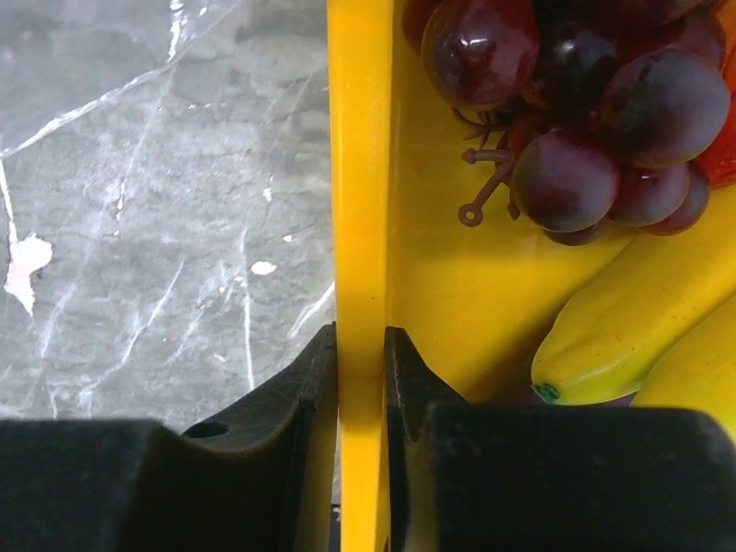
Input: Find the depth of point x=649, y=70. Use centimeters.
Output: 8 cm
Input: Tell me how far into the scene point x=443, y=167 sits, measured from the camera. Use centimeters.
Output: 15 cm
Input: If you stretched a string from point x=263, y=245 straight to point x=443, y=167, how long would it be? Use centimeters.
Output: 7 cm
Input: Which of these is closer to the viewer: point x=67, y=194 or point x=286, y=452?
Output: point x=286, y=452
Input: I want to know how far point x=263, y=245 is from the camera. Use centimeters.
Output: 18 cm
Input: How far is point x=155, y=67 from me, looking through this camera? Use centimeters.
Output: 15 cm
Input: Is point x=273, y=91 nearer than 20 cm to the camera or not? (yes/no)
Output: yes
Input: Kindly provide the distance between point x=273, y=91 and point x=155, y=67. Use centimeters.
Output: 3 cm
